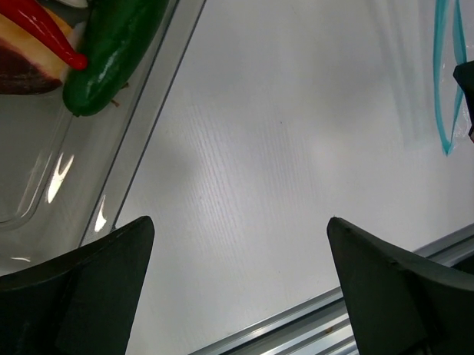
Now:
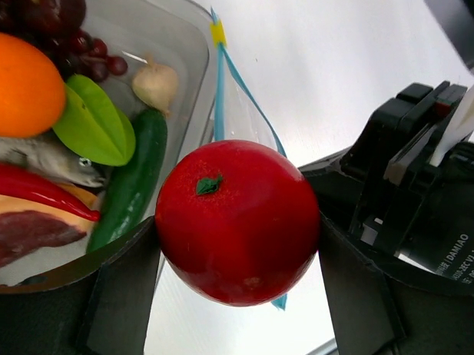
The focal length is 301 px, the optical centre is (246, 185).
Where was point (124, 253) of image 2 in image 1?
on the gripper
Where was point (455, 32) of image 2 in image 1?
moved
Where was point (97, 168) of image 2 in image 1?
out of view
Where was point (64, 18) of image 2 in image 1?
out of view
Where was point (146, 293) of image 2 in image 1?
on the gripper
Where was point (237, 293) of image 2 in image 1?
out of view
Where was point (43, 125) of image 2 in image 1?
out of view
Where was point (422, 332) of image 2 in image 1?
on the gripper
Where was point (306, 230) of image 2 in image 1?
moved
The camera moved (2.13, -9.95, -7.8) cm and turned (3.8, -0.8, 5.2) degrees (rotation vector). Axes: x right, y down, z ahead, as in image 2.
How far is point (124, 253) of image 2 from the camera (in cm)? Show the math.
Same point in image 1: it moves with the camera, so can't triangulate
Depth by eye ≈ 9.6 cm
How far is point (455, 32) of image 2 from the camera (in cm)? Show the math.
Same point in image 1: it moved, so can't triangulate
Depth by eye ≈ 9.7 cm
